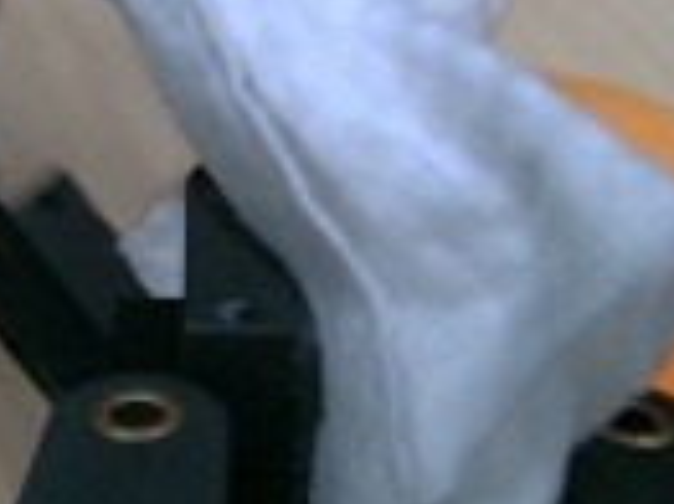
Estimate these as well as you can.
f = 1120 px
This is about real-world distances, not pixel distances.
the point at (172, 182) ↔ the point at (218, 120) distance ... 0.193 m.
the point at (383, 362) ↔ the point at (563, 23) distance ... 0.272 m.
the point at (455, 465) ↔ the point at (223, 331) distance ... 0.017 m.
